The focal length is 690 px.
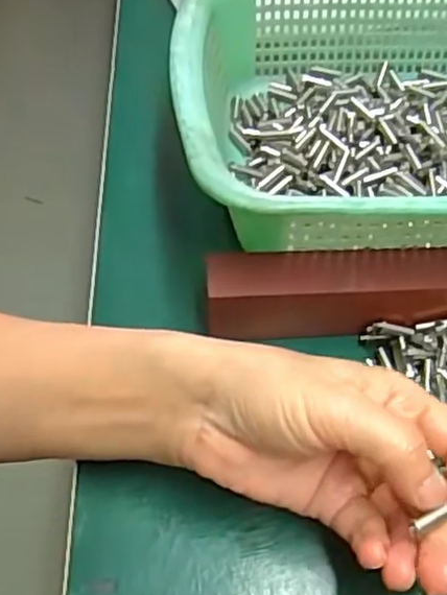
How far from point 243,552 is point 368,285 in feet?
0.42

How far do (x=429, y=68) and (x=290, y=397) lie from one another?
32.0 centimetres

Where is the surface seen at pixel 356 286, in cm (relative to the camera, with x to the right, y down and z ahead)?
(6.3, -0.5, 31.3)

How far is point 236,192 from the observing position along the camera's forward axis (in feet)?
0.95

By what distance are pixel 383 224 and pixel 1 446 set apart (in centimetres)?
19.1

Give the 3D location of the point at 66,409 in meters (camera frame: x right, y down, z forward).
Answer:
(-0.060, 0.044, 0.279)

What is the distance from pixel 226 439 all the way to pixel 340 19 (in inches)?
12.11

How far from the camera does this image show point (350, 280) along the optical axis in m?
0.31

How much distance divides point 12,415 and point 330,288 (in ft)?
0.47

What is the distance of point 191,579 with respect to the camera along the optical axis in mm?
270

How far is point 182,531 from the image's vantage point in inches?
11.11

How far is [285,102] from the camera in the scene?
44.5 cm

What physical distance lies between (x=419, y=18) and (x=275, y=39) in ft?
0.32

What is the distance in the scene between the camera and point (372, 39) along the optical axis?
45.1 cm

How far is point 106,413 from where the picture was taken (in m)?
0.28

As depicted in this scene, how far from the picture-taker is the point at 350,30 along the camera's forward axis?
448 millimetres

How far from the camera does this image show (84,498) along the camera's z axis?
0.951 feet

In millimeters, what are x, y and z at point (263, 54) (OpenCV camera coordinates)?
(28, -159, 452)
